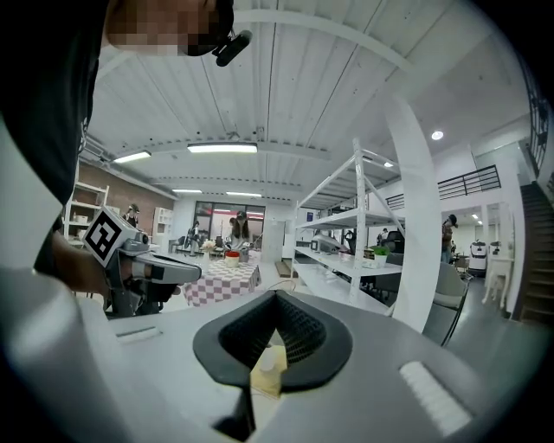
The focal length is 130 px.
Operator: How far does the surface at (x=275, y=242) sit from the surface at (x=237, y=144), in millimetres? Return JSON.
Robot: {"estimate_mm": 4179}
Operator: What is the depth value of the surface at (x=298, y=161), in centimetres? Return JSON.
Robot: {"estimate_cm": 276.0}
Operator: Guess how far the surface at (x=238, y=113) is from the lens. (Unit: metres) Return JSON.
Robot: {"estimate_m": 1.520}
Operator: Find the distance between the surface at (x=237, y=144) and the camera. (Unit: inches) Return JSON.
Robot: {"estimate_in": 69.3}
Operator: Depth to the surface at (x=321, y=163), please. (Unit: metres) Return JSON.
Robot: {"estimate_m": 2.697}
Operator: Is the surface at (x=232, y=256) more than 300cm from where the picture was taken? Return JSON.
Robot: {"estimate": false}
